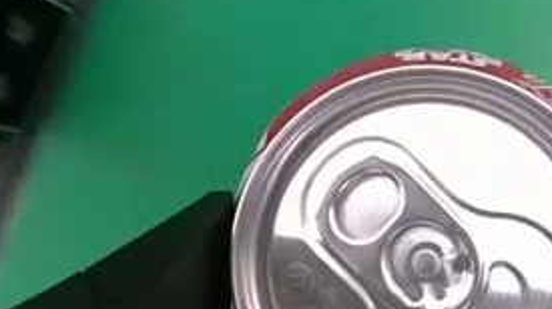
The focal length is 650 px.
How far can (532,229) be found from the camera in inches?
3.01

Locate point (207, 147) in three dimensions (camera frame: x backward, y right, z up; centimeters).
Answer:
(-21.7, -2.1, 0.3)

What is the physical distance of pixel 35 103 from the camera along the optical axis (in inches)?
8.59

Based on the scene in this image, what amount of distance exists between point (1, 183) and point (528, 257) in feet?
0.602

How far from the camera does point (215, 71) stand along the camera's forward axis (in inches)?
8.56

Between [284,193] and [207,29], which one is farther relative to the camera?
[207,29]

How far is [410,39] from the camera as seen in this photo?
0.677 feet

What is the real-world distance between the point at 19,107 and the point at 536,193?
17.5cm

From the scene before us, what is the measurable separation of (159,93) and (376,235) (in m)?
0.151

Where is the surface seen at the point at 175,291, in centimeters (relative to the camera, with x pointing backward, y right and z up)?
(-8.1, -1.1, -1.6)

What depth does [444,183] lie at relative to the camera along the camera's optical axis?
0.079 metres

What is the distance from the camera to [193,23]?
0.718 ft

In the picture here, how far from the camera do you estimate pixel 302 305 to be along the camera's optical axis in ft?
0.272

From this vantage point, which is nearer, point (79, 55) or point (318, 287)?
point (318, 287)

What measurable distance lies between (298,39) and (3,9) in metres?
0.086

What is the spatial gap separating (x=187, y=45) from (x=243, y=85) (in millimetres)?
23

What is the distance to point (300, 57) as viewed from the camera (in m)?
0.212

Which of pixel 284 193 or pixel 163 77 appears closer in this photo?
pixel 284 193

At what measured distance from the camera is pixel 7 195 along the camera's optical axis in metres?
0.220

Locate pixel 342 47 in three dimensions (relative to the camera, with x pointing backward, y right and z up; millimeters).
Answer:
(-210, 22, 35)

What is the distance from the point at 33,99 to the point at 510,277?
17.7 cm
